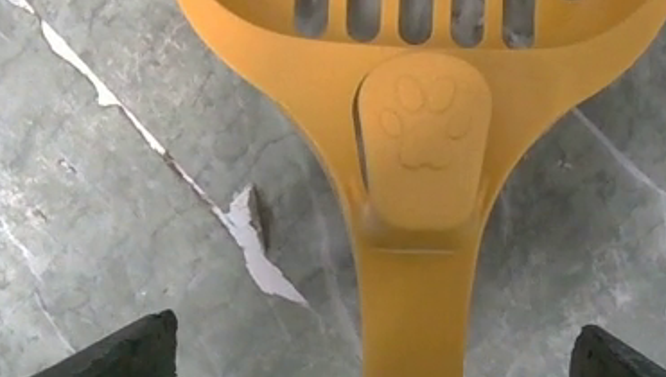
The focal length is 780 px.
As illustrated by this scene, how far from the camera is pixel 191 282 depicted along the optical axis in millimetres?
192

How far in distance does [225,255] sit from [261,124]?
0.03 metres

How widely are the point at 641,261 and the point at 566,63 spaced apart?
7.6 centimetres

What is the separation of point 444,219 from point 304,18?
0.08m

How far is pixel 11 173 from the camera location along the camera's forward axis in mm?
187

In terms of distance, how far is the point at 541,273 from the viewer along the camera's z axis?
18.9 cm

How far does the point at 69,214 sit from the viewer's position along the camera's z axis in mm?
189

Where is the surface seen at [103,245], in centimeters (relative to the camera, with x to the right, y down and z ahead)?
(-5.4, 1.4, 19.0)

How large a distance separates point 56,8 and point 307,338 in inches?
3.76

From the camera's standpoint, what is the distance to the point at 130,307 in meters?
0.19

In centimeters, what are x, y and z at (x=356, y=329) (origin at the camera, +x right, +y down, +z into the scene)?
(0.6, 3.6, 19.4)

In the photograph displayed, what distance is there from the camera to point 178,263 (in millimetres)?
191

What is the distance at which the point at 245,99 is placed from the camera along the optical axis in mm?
183

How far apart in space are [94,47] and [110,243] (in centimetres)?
4.5

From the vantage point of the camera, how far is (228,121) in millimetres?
184

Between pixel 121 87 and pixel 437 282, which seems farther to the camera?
pixel 121 87

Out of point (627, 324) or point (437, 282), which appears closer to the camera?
point (437, 282)

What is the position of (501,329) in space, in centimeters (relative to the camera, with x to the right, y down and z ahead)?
(4.3, 3.6, 19.2)

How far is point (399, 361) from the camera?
0.13 meters
